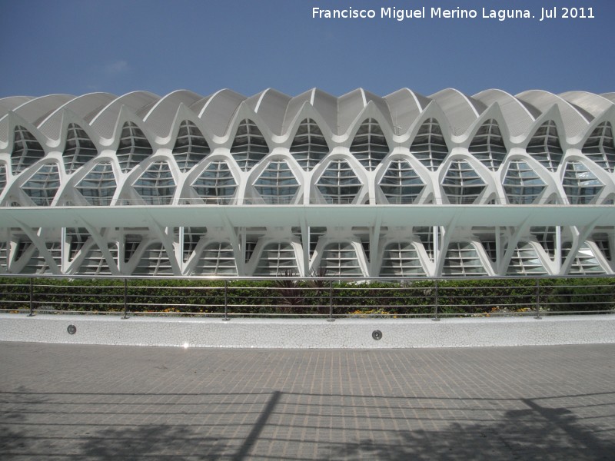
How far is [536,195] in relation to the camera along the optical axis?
2652 cm

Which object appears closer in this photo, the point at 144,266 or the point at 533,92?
the point at 144,266

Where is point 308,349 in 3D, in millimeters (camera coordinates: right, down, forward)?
(22, 2280, 7797)

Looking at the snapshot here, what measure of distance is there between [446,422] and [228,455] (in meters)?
2.35

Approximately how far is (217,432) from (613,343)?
8.07m

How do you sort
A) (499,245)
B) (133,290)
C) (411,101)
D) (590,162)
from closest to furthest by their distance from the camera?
(133,290) → (499,245) → (590,162) → (411,101)

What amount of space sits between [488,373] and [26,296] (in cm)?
1177

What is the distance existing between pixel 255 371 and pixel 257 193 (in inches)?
823

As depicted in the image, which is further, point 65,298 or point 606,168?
point 606,168

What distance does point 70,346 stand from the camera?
8211mm

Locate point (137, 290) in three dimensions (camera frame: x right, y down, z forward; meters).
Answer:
(-4.42, 1.55, 10.66)

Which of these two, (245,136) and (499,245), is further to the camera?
(245,136)

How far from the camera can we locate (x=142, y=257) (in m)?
25.9

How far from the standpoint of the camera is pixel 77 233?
2597 centimetres

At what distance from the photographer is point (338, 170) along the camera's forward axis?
89.4 ft

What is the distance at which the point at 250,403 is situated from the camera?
5039mm

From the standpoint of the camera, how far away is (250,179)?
26.5m

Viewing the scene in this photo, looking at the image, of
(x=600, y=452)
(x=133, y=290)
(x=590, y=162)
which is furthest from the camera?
(x=590, y=162)

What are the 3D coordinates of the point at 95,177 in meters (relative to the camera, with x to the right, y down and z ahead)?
(-14.45, -3.59, 27.89)

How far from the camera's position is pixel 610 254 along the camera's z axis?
85.7ft

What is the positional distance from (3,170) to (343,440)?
34555 mm

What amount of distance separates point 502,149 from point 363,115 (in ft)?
34.0

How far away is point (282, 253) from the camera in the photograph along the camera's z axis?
25.3 meters
